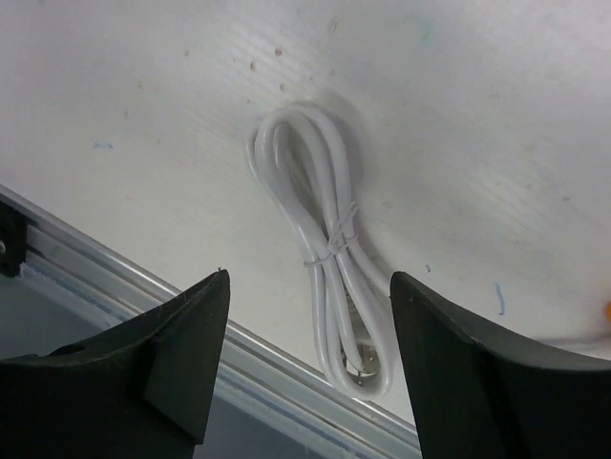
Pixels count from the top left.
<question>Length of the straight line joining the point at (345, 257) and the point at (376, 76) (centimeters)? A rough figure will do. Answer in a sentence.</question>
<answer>It's about 10 cm.</answer>
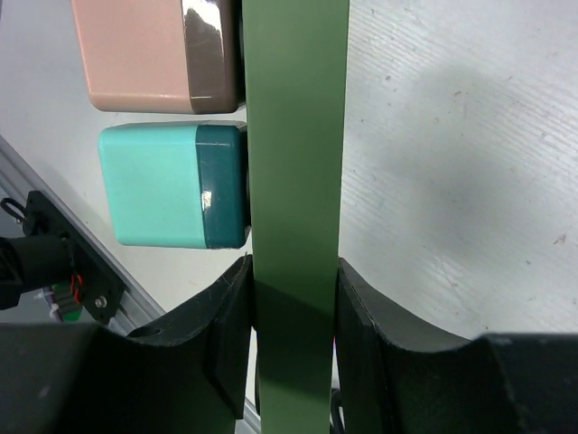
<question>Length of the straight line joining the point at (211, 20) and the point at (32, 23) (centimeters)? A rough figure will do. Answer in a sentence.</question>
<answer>It's about 48 cm.</answer>
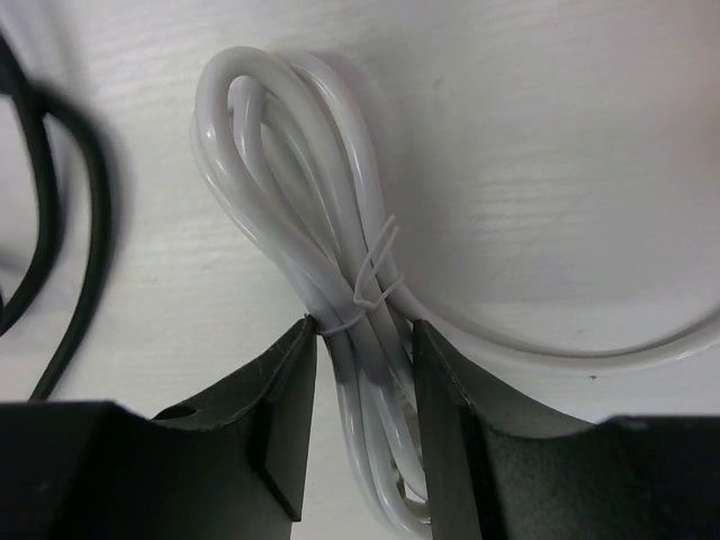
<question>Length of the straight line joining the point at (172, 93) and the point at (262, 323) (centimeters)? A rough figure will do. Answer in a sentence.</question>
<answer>It's about 9 cm.</answer>
